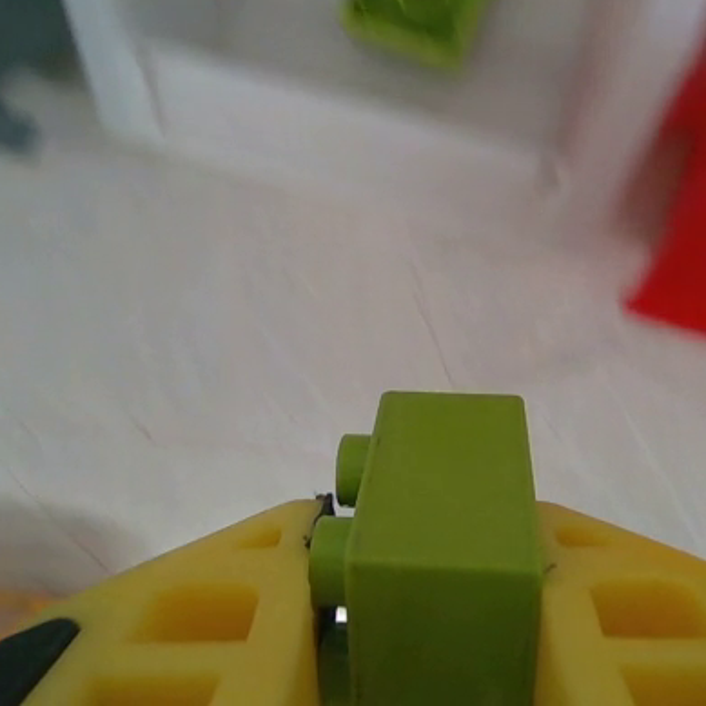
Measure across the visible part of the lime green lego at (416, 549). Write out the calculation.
Real size ≈ 2.4 cm
Opposite edges: (311, 549), (541, 549)
Size in pixels = 541 − 311 = 230 px
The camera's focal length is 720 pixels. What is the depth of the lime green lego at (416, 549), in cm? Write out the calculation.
Depth = focal length × real size ÷ size in pixels = 720 × 2.4 ÷ 230 = 7.5 cm
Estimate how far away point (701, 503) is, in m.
0.20
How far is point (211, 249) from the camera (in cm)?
20.4
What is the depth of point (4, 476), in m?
0.21
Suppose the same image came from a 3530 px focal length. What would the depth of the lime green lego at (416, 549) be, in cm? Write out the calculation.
Depth = focal length × real size ÷ size in pixels = 3530 × 2.4 ÷ 230 = 36.8 cm
